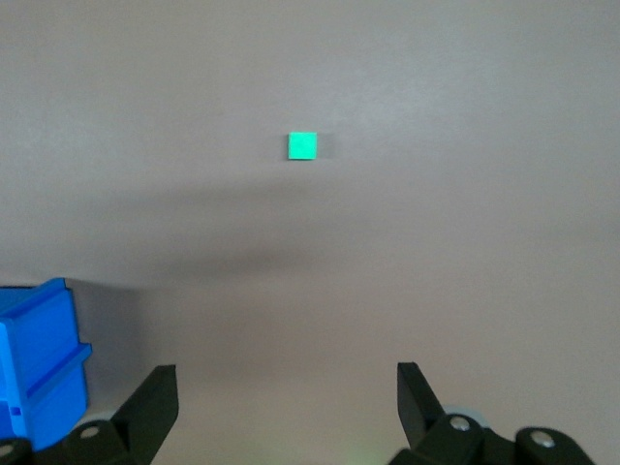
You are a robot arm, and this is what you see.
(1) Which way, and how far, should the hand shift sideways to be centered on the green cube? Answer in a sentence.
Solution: Measured sideways from the fingers, the position of the green cube is 0.1 cm to the right.
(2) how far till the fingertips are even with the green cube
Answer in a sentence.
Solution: Ignoring sideways offset, the green cube is ahead of the fingertips along the gripper's pointing direction by 36.4 cm.
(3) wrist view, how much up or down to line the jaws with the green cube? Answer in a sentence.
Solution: On the wrist cam picture, the green cube is away from where the fingers aim, vertically, by 14.2 cm up.
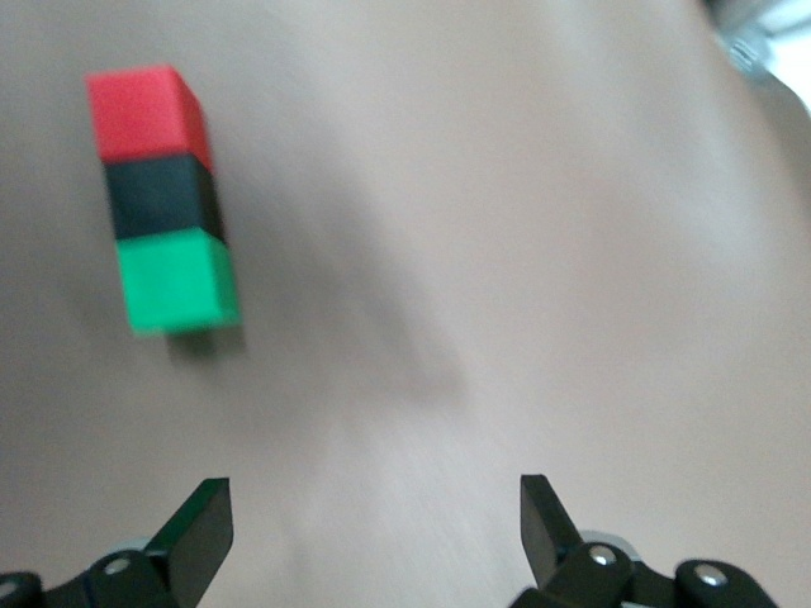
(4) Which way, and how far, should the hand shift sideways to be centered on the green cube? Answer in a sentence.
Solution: Measured sideways from the fingers, the position of the green cube is 7.7 cm to the left.
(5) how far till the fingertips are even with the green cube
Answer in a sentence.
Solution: Ignoring sideways offset, the green cube is ahead of the fingertips along the gripper's pointing direction by 2.9 cm.
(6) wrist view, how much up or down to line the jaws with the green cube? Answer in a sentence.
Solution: On the wrist cam picture, the green cube is away from where the fingers aim, vertically, by 6.9 cm up.
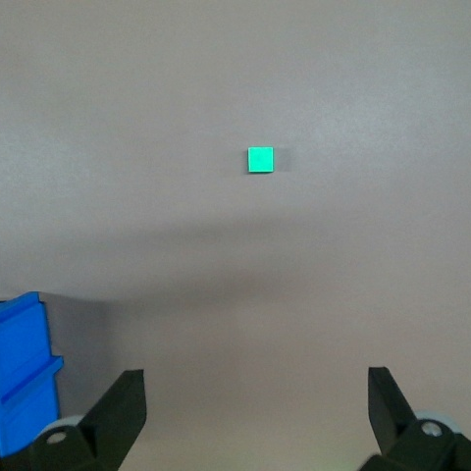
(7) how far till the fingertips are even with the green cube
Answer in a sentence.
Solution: Ignoring sideways offset, the green cube is ahead of the fingertips along the gripper's pointing direction by 40.9 cm.
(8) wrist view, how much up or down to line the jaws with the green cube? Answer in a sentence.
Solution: On the wrist cam picture, the green cube is away from where the fingers aim, vertically, by 13.1 cm up.
